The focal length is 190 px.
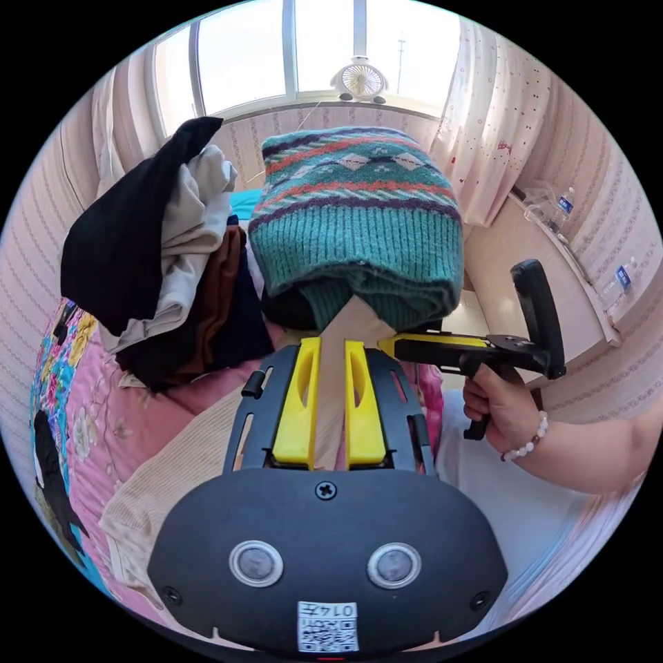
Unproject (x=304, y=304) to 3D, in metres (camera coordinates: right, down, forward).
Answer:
(-0.042, -0.047, 0.267)

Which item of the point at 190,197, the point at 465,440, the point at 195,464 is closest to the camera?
the point at 190,197

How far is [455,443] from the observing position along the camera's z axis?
0.262 meters

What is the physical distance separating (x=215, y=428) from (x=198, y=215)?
282mm

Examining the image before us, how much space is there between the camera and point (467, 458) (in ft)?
0.775

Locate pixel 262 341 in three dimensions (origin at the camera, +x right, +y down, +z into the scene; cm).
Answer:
(-11.5, 0.6, 29.7)

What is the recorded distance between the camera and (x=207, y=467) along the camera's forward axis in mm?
200

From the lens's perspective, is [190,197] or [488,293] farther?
[488,293]

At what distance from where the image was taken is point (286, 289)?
25.2cm

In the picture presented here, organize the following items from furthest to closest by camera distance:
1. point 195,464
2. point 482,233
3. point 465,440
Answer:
point 482,233 → point 465,440 → point 195,464

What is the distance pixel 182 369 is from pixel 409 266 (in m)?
0.321

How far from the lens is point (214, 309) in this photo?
0.793ft

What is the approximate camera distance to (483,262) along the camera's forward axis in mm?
1110

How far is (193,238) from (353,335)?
25.8cm

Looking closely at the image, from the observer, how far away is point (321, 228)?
0.657 feet

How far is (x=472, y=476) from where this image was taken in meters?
0.220

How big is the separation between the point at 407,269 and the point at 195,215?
0.259 m

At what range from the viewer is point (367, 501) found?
0.043m

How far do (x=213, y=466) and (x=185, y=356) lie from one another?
0.509ft

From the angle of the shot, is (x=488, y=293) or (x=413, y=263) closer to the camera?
(x=413, y=263)

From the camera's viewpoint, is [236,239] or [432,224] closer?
[432,224]

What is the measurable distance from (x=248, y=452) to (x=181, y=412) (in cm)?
28.3

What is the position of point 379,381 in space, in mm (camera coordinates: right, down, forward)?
(21, 21, 90)
